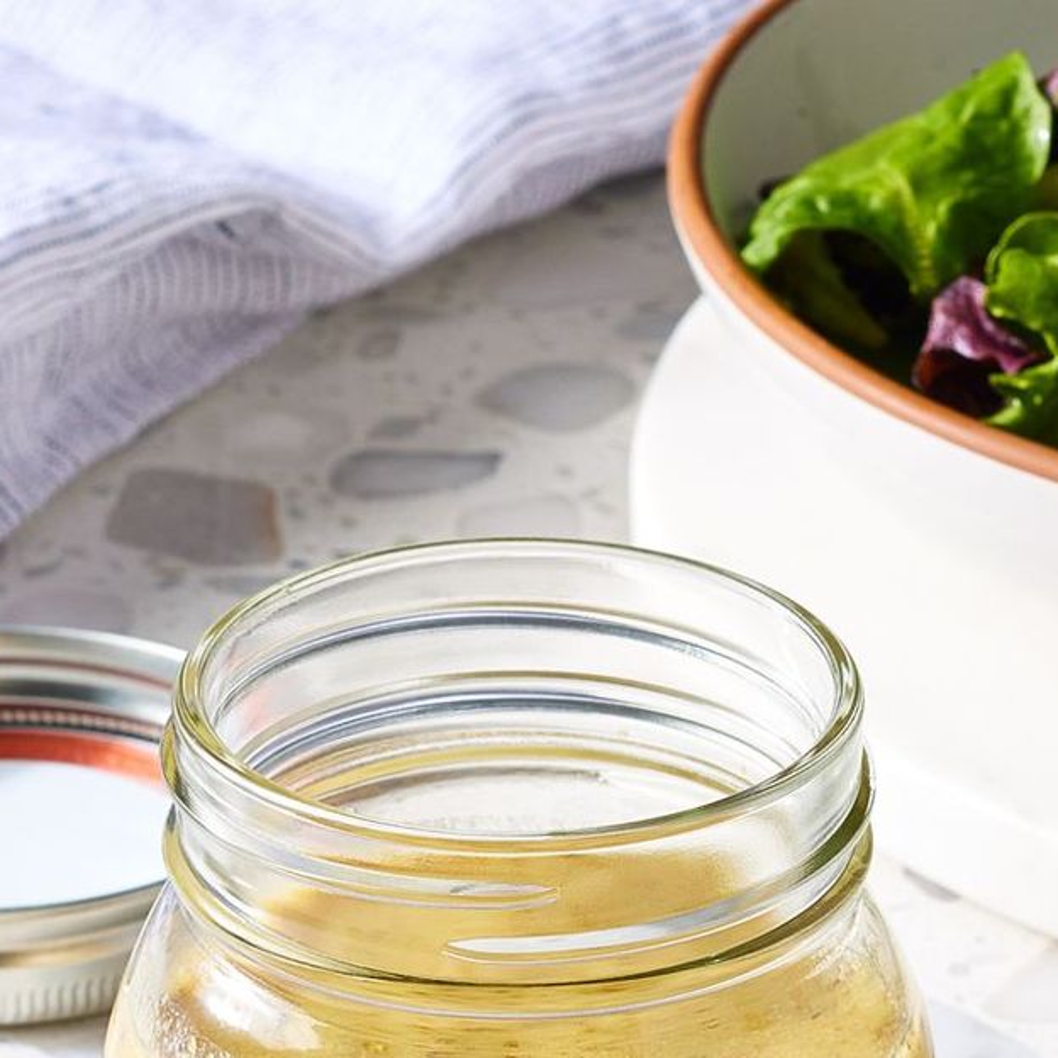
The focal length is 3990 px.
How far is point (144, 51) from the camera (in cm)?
78.8
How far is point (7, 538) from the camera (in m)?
0.67
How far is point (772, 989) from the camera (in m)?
0.40
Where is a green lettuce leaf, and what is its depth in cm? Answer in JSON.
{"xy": [924, 180], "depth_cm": 62.7}
